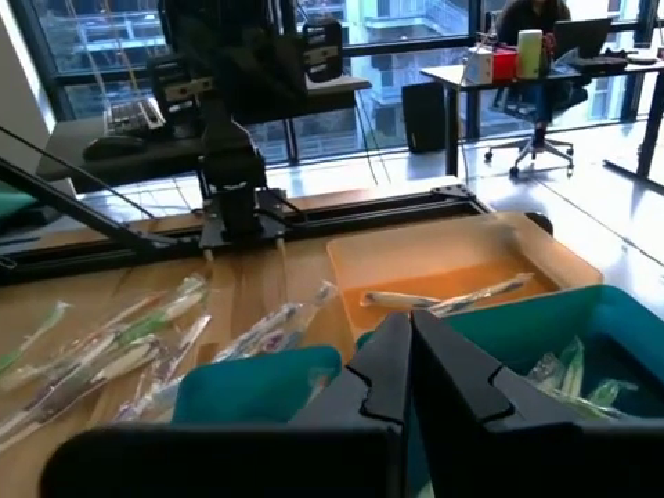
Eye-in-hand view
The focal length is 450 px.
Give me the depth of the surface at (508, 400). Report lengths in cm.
6.0 cm
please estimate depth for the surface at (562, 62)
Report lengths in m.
2.279 m
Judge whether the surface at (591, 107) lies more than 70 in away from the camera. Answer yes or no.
Yes
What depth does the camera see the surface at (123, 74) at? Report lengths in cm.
325.2 cm
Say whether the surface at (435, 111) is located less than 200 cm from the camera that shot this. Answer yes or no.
No
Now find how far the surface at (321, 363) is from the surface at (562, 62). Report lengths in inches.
99.3 in
